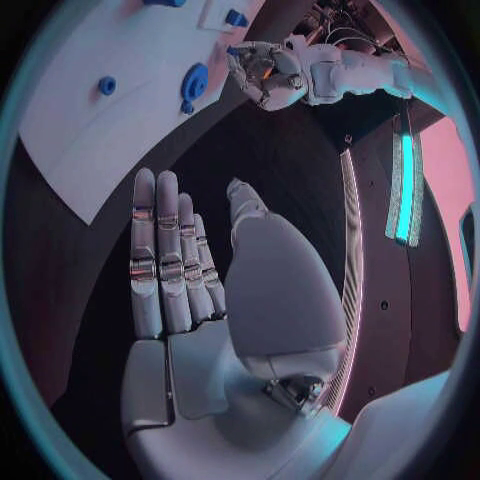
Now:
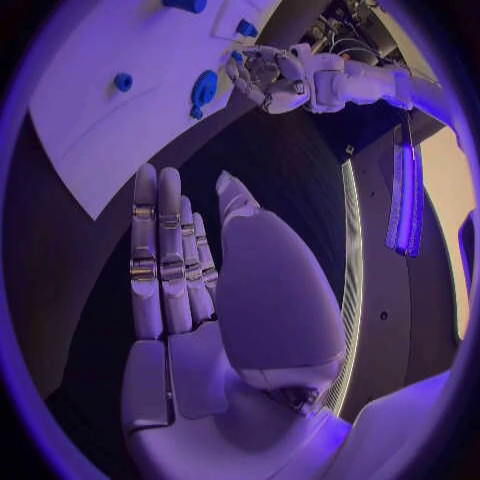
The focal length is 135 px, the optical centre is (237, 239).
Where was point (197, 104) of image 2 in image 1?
[188, 99]
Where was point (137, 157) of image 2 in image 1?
[129, 158]
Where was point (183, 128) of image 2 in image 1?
[174, 124]
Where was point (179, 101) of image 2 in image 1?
[168, 97]
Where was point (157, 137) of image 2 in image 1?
[147, 135]
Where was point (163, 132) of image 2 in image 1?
[153, 130]
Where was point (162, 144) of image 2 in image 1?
[153, 142]
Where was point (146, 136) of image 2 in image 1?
[136, 135]
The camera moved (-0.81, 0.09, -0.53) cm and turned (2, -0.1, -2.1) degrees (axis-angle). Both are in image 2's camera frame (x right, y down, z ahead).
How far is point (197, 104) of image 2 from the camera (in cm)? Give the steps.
In image 1: (188, 99)
Lens distortion: too large to triangulate
Depth by eye ≈ 19.3 cm
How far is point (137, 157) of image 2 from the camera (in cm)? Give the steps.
In image 1: (129, 158)
Lens distortion: too large to triangulate
Depth by eye ≈ 16.0 cm
